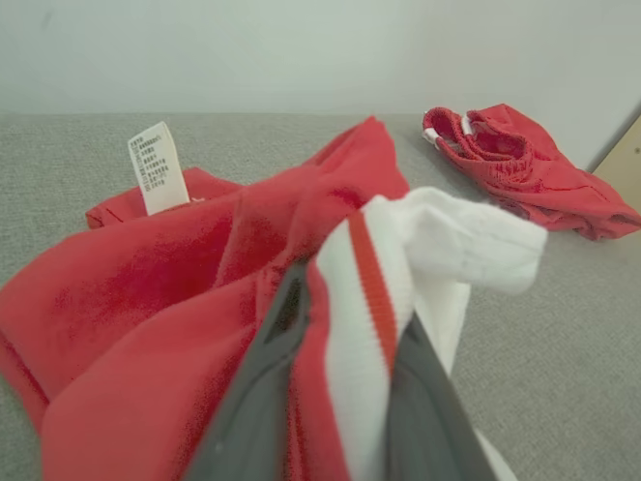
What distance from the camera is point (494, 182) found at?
0.36 meters

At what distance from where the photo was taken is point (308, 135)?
0.37m

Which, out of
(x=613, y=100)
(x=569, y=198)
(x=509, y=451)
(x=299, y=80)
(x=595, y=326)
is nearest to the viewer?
(x=509, y=451)

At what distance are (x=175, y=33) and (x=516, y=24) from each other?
51.8 cm

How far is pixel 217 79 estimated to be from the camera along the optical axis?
1.670 ft

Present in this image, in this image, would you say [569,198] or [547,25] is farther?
[547,25]

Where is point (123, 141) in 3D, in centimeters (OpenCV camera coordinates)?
(-11.6, -5.8, 28.1)

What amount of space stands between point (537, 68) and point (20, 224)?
33.09 inches

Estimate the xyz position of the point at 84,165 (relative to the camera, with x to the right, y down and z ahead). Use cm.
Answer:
(-12.4, -3.9, 25.0)

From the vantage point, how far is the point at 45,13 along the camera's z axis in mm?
387

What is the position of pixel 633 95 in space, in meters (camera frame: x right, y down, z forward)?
(0.740, -0.344, 1.083)

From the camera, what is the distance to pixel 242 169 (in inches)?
11.76

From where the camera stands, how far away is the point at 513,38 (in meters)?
0.72

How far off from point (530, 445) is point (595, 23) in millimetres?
849

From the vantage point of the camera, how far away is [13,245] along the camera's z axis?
0.637 ft

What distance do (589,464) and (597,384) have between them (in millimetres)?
61

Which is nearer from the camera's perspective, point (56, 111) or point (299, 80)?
point (56, 111)

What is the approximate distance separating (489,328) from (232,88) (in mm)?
392

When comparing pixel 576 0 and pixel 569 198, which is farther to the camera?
pixel 576 0

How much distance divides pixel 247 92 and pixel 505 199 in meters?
0.31

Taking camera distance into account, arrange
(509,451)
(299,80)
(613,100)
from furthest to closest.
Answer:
1. (613,100)
2. (299,80)
3. (509,451)

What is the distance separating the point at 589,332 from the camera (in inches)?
11.86

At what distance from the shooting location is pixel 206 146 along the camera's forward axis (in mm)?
310
